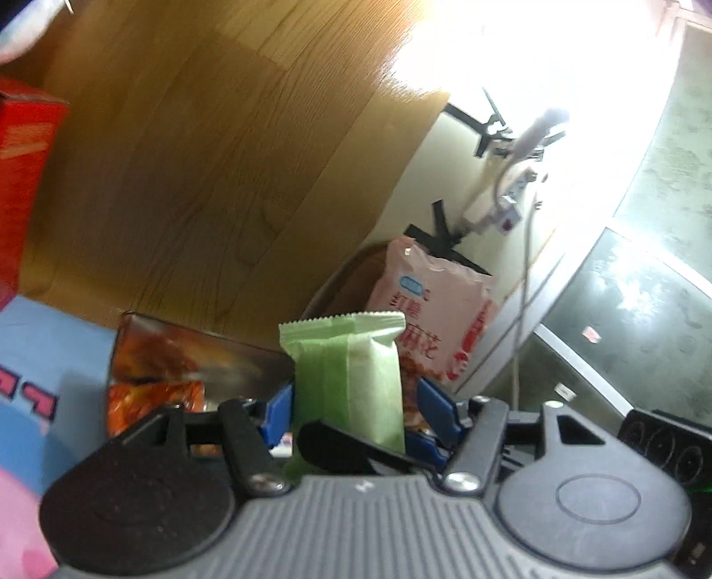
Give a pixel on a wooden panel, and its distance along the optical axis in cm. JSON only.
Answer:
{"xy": [200, 155], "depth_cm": 25.3}

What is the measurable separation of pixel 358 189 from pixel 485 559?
34.0 centimetres

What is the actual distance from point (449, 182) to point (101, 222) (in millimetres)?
419

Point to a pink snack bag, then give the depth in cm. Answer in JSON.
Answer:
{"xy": [436, 321], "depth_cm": 41.8}

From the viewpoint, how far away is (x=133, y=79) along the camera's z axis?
7.24 inches

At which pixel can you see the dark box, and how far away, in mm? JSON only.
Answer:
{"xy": [200, 360], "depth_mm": 236}

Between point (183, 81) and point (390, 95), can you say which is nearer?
point (183, 81)

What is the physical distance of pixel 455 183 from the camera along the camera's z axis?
1.372ft

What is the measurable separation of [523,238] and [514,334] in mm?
191

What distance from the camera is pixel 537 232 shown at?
0.569m

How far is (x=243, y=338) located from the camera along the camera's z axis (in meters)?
0.406

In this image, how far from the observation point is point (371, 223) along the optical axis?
1.192 feet

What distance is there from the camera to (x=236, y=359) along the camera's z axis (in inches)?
10.31

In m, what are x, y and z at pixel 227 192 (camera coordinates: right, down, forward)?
(-0.131, -0.109, 0.285)

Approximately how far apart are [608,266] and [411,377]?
44.4 centimetres

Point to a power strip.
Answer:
(667, 441)

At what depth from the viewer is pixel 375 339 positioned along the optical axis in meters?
0.132

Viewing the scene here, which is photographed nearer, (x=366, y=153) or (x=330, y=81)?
(x=330, y=81)

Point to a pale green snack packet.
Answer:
[351,378]

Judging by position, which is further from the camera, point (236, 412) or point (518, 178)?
point (518, 178)

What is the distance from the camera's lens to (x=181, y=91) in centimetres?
21.2

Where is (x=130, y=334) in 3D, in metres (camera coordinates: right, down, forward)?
(-0.168, 0.020, 0.194)
